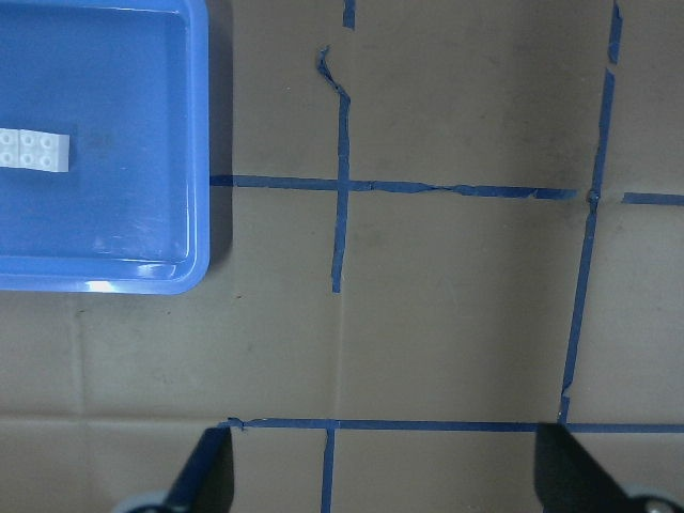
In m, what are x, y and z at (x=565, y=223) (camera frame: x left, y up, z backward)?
(-0.208, 0.028, -0.472)

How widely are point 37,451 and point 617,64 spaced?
669 millimetres

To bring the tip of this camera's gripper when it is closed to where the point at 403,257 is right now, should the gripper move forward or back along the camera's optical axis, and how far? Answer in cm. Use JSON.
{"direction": "forward", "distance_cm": 31.1}

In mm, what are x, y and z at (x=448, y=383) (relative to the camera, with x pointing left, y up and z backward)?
(-101, -131, -499)

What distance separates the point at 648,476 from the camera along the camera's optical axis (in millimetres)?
532

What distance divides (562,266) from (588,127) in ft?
0.43

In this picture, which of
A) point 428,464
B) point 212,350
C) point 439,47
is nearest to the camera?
point 439,47

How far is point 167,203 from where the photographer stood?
451mm

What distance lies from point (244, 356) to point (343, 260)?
0.14 metres

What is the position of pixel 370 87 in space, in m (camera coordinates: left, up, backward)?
(-0.019, 0.147, -0.438)

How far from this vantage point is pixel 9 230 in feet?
1.47

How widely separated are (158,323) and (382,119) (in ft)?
0.93

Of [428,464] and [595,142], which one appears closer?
[595,142]

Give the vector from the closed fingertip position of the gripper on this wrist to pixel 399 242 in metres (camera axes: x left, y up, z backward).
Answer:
(-0.037, 0.071, -0.307)

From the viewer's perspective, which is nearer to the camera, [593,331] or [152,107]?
[152,107]

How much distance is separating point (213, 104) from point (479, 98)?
0.24 m

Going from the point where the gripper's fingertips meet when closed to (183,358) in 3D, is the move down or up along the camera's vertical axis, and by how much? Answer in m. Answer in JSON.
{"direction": "down", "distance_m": 0.043}

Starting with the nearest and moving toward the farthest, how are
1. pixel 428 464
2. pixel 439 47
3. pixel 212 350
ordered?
pixel 439 47, pixel 212 350, pixel 428 464

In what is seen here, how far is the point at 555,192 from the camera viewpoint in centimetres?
46.5

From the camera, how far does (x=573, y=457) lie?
0.401 feet

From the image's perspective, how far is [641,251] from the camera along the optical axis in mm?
482

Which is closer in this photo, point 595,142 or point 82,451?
point 595,142

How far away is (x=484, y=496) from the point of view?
0.53 m

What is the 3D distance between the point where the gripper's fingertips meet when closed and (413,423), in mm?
369

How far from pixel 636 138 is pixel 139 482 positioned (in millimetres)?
594

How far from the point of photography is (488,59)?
438 millimetres

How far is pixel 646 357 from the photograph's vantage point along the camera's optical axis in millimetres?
505
